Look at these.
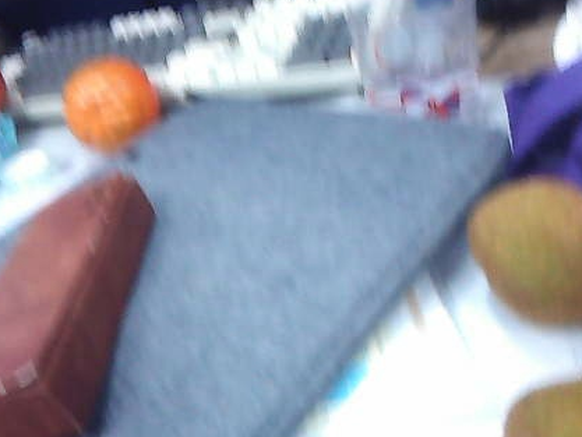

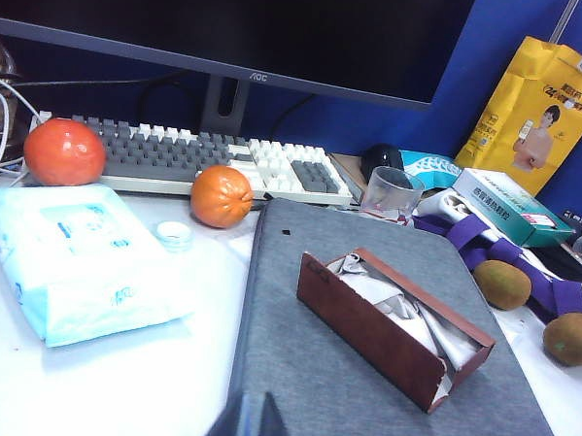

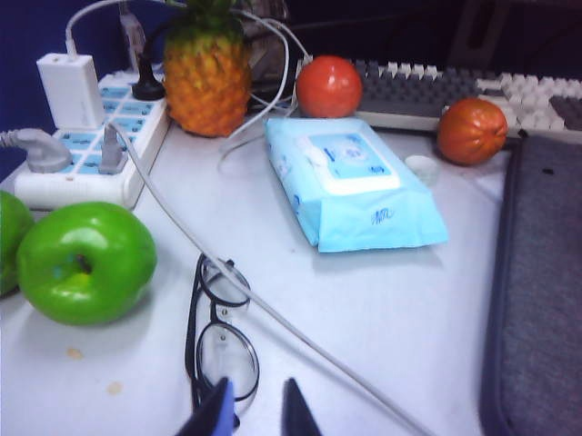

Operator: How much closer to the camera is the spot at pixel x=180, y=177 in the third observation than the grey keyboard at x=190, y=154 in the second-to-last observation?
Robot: 186 millimetres.
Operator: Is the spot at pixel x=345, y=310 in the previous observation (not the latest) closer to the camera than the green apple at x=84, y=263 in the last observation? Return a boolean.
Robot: False
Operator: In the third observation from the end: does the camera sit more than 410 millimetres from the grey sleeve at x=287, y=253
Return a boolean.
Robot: False
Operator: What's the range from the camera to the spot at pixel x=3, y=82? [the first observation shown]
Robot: 604 millimetres.
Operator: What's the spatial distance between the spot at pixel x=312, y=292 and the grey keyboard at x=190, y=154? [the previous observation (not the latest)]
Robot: 305 millimetres.
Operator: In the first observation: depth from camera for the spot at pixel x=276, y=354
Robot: 259 millimetres.
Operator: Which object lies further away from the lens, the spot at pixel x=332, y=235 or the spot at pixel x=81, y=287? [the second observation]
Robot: The spot at pixel x=332, y=235.
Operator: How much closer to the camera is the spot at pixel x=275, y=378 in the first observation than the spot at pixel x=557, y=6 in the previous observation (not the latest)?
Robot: 571 millimetres.
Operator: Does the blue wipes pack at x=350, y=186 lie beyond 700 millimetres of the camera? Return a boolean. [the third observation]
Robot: False
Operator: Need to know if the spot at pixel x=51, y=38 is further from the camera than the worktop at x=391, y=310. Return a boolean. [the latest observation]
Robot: True
